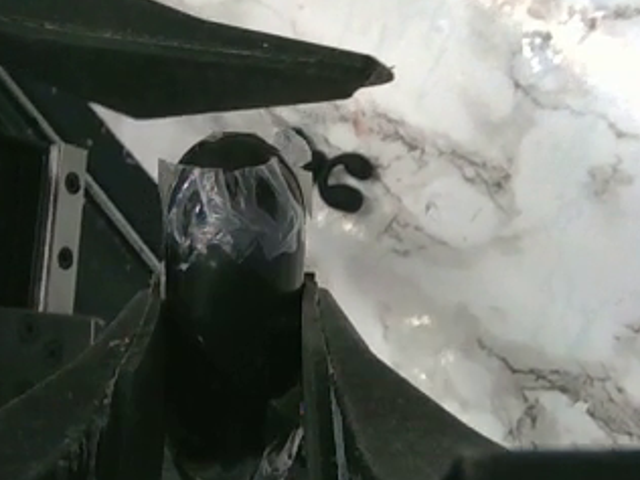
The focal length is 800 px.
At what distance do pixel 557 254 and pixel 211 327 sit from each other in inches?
8.52

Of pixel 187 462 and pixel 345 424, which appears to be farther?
pixel 187 462

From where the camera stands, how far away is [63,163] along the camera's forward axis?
0.204 m

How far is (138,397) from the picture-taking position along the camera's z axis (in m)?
0.099

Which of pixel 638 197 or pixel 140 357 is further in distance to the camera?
pixel 638 197

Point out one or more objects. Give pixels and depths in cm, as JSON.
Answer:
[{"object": "charging case", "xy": [233, 221], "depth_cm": 12.5}, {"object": "earbud", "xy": [351, 167], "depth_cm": 34.8}]

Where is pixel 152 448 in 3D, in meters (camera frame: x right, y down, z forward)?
(-0.023, 0.029, 0.110)

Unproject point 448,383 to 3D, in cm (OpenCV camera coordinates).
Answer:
(5.2, 5.8, 33.0)

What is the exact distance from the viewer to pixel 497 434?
0.321 metres

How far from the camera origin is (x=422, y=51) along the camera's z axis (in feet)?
1.118

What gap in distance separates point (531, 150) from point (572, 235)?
0.121 ft

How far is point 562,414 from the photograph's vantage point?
0.311 meters

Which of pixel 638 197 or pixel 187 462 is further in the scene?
pixel 638 197

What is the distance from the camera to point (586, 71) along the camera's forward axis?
0.312m

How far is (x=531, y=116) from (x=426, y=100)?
0.045 m

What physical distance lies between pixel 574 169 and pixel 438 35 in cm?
8.1

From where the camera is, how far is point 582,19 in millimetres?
313

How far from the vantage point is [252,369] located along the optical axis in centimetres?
13.0
